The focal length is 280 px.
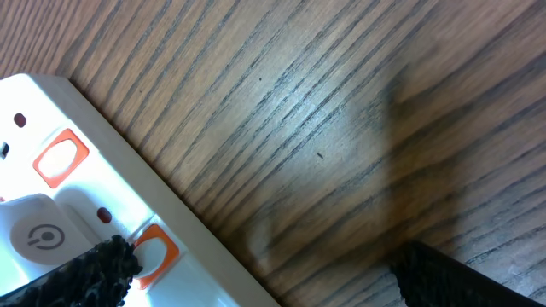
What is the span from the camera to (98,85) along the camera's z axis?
129mm

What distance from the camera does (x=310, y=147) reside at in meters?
0.103

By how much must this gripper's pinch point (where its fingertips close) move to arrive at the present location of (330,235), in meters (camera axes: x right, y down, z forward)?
(0.023, -0.003, 0.011)

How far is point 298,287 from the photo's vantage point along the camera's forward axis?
11.2 cm

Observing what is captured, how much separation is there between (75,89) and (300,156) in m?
0.112

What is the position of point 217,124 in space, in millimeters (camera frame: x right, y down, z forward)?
(-22, -11, 113)

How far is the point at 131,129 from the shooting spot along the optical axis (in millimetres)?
126

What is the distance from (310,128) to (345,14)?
40 mm

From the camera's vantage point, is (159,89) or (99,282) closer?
(99,282)

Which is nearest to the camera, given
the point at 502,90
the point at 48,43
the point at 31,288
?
the point at 31,288

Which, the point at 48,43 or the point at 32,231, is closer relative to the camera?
the point at 32,231

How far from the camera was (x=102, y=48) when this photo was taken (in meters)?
0.125

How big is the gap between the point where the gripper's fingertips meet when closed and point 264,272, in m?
0.026

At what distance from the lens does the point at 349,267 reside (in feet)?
0.344

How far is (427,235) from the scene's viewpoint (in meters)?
0.095

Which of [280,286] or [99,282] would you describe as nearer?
[99,282]

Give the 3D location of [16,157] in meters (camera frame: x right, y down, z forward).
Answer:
(-0.107, 0.002, 0.115)

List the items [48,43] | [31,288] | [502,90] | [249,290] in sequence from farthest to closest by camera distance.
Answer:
1. [48,43]
2. [249,290]
3. [502,90]
4. [31,288]

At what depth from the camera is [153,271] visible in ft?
0.338

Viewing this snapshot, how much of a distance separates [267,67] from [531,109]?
0.084 metres

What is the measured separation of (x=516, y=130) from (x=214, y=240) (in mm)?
113

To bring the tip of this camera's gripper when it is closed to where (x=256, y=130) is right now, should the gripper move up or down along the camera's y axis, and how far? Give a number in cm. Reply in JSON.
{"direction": "up", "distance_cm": 4.3}

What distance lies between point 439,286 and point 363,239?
2.9cm

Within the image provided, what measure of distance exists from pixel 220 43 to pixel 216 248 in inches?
3.25

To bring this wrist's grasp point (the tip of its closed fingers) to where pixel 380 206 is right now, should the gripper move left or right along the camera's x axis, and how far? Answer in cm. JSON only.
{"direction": "right", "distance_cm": 3.9}

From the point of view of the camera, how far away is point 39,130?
113 millimetres

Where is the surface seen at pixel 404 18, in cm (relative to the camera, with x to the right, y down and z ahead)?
(4.3, -4.3, 8.8)
